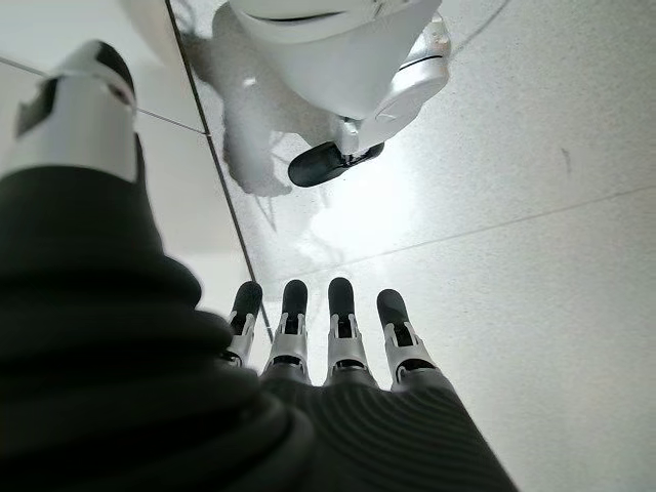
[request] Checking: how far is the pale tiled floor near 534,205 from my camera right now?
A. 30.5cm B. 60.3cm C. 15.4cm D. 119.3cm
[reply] B
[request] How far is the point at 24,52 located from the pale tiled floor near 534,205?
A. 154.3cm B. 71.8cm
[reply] B
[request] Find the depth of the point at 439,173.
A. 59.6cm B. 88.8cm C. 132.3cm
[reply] A
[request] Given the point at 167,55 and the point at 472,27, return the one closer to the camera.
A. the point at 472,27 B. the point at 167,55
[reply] B
